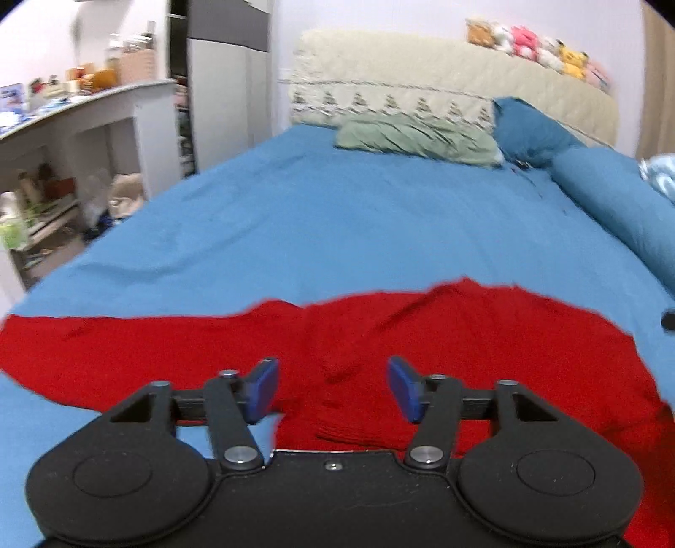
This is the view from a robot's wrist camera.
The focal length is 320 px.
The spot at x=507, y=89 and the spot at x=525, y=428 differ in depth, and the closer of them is the spot at x=525, y=428.
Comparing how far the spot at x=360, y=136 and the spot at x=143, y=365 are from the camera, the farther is the spot at x=360, y=136.
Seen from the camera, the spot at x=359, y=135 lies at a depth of 102.8 cm.
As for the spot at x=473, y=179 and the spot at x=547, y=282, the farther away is the spot at x=473, y=179.
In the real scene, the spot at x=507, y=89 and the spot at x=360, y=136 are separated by 80.7 cm, point to point.
